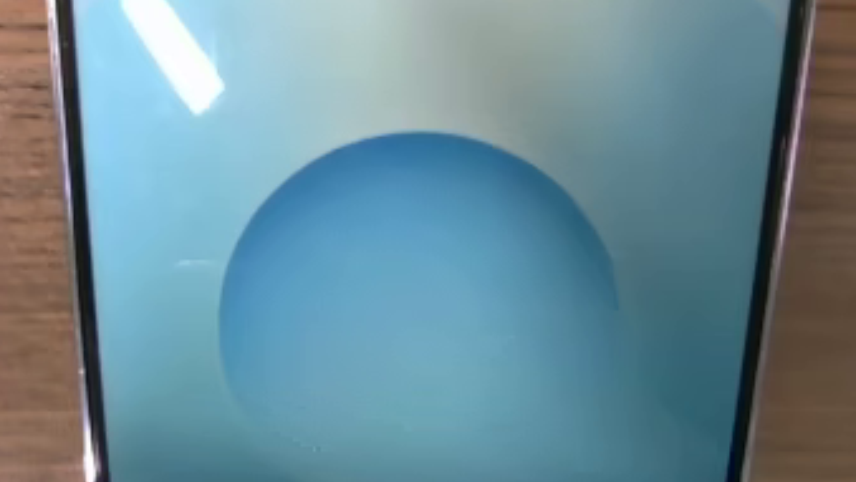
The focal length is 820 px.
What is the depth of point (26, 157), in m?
0.114
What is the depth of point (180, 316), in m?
0.080
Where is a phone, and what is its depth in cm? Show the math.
Pixel: (430, 49)
Endpoints: (77, 281), (771, 281)
Apparent size = 771 − 77 = 694 px
Real size ≈ 6.9 cm
Depth = focal length × real size ÷ apparent size = 820 × 6.9 ÷ 694 = 8.2 cm
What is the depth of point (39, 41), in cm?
11.0
